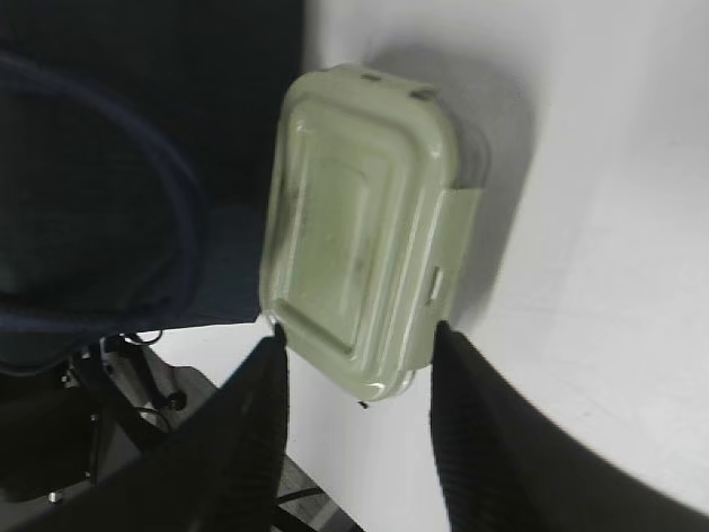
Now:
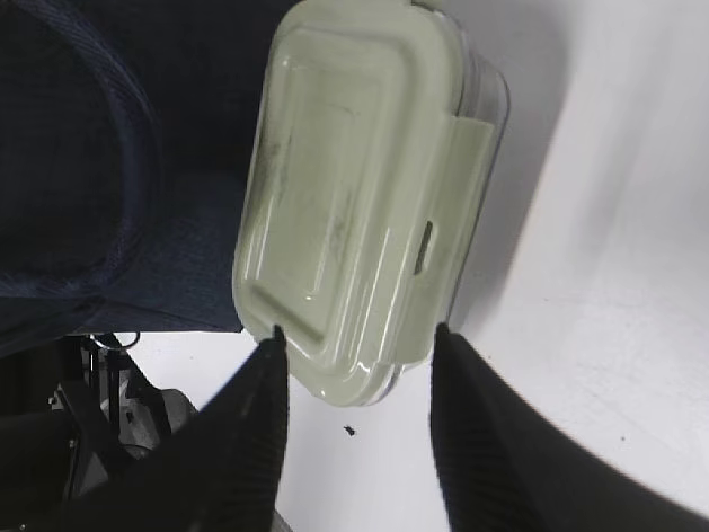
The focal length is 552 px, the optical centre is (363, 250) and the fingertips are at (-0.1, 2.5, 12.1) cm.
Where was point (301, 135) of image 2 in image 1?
[319, 186]
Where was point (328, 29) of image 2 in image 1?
[338, 106]
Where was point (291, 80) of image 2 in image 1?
[306, 141]
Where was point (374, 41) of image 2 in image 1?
[380, 123]
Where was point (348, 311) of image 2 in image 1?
[373, 332]
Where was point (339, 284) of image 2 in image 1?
[363, 311]
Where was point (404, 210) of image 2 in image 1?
[415, 258]
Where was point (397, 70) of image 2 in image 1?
[402, 148]
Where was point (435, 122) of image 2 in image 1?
[438, 194]
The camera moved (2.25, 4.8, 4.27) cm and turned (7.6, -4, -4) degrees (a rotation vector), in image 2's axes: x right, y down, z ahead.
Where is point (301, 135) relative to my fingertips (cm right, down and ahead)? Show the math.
Match in image 1: (319, 186)
Lens distortion: small
Without the rotation = (319, 186) rotated by (-7.6, 4, 4) degrees = (360, 258)
Shift in y = 258 - 135 = 123 px
Pixels from centre = 258 - 250 = 8 px
Depth = (focal length × move down - pixels from centre × move ahead) / shift = (552 × 4.8 - 8 × 4.27) / 123 = (2649.6 - 34.16) / 123 = 2615.44 / 123 = 21.3 cm
Right of the camera = (x - centre x) × depth / focal length = (301 - 363) × 21.3 / 552 = -2.4 cm
Down from the camera = (y - centre y) × depth / focal length = (135 - 250) × 21.3 / 552 = -4.4 cm
Offset = (right, down, depth) - fingertips = (-2.4, -4.4, 21.3) - (-0.1, 2.5, 12.1) = (-2.3, -6.9, 9.2) cm
Between the fingers? no
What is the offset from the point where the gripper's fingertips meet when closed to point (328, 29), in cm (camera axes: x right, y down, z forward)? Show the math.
Match in image 1: (338, 106)
Lens distortion: small
Without the rotation = (338, 106) rotated by (-7.6, 4, 4) degrees = (384, 182)
Shift in y = 182 - 29 = 153 px
Pixels from centre = 182 - 250 = -68 px
Depth = (focal length × move down - pixels from centre × move ahead) / shift = (552 × 4.8 - (-68) × 4.27) / 153 = (2649.6 - (-290.36)) / 153 = 2939.96 / 153 = 19.2 cm
Right of the camera = (x - centre x) × depth / focal length = (328 - 363) × 19.2 / 552 = -1.2 cm
Down from the camera = (y - centre y) × depth / focal length = (29 - 250) × 19.2 / 552 = -7.7 cm
Offset = (right, down, depth) - fingertips = (-1.2, -7.7, 19.2) - (-0.1, 2.5, 12.1) = (-1.1, -10.2, 7.1) cm
Between the fingers? no
